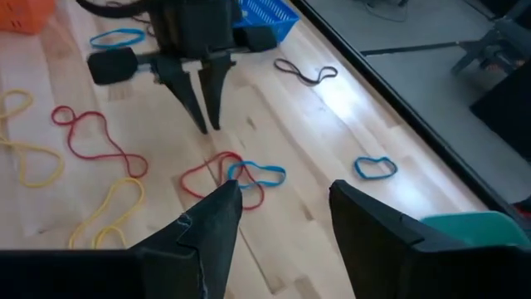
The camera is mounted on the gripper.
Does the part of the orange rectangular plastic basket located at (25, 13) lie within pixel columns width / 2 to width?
no
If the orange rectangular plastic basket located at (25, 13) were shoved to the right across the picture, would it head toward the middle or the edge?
the middle
